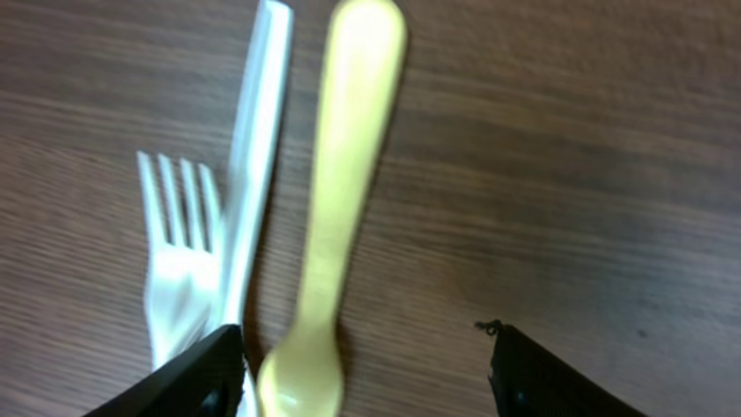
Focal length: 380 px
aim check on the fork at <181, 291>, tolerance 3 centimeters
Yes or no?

no

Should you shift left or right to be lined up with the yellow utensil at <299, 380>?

left

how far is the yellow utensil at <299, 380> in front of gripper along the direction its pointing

~1.3 centimeters

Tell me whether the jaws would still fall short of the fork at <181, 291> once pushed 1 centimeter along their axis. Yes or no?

yes

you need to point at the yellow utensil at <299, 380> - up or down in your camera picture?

down

